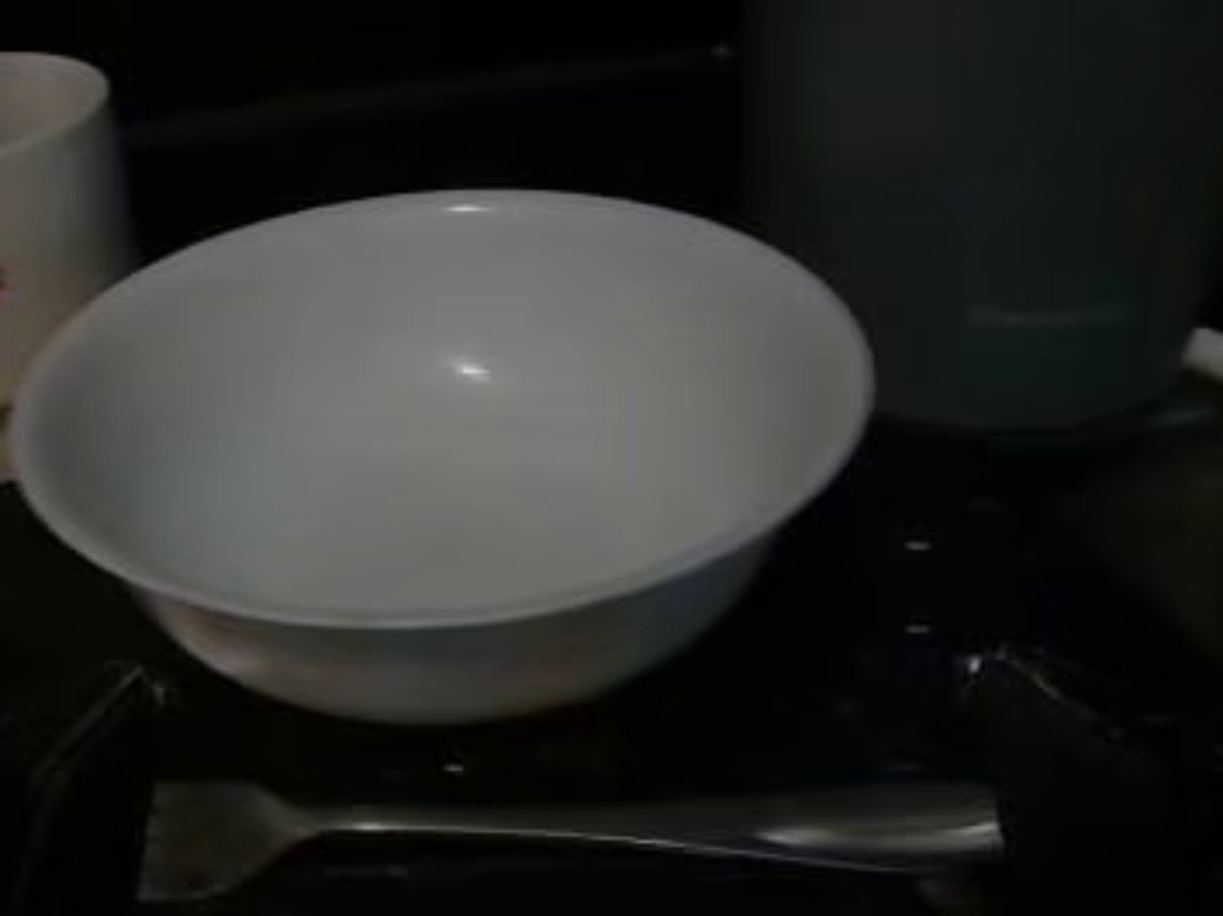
Prompt: The white ceramic bowl — how wide is it in reality in cm?
Response: ~14.3 centimeters.

Prompt: If you measured straight from the fork at column 222, row 834 to the white ceramic bowl at column 430, row 458 with a ruler, what would you get in cm?
Response: ~9.9 centimeters.

Prompt: Estimate how far from the lens the white ceramic bowl is. (Unit: cm)
Response: ~30.5 centimeters.

